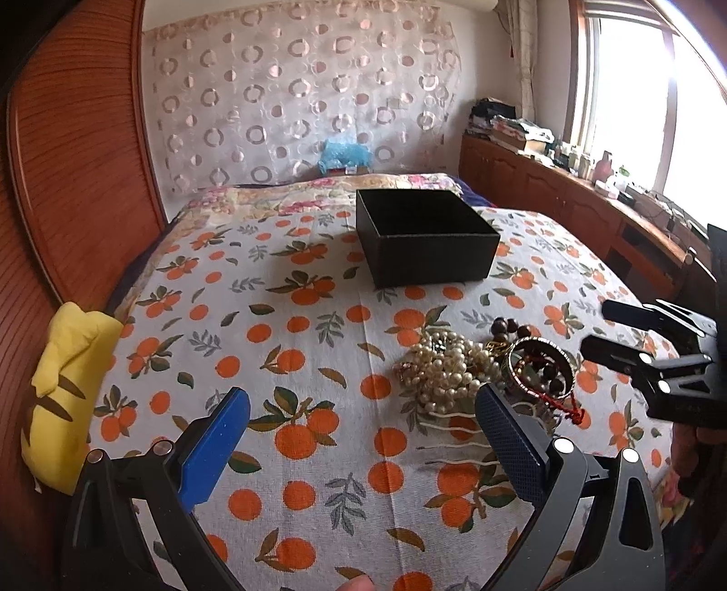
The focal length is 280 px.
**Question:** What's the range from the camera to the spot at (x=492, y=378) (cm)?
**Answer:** 18.2 centimeters.

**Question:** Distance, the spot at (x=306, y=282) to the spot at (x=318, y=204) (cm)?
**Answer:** 98.1 centimeters.

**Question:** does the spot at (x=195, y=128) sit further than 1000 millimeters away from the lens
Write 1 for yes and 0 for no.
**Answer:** 1

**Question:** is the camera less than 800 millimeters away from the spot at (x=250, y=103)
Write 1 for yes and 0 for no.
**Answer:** 0

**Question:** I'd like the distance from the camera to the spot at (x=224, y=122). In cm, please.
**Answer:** 146.5 centimeters.

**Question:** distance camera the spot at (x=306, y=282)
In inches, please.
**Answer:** 10.9 inches.

